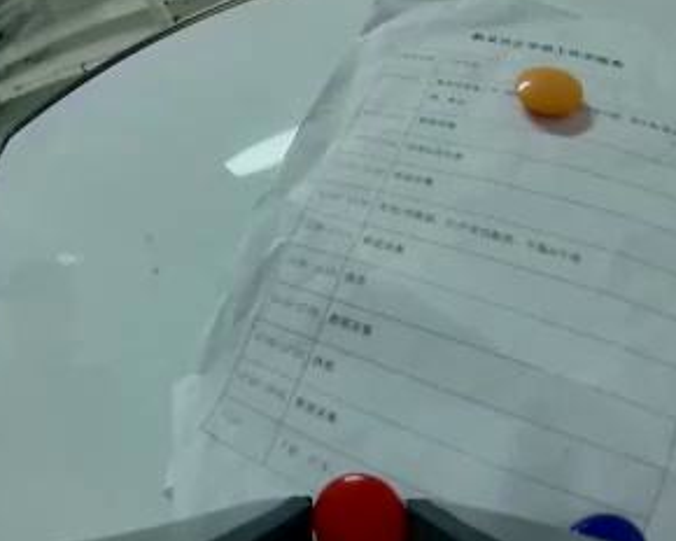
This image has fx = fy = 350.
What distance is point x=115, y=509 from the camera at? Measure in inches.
Approximately 4.9 inches.
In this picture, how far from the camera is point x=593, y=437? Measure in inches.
3.3 inches or so.
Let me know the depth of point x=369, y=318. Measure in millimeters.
Approximately 121 millimeters.
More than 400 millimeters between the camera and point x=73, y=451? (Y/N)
N
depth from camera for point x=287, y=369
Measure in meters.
Estimated at 0.122 meters.
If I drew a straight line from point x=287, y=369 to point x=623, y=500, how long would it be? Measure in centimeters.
Best guess: 11.9 centimeters.
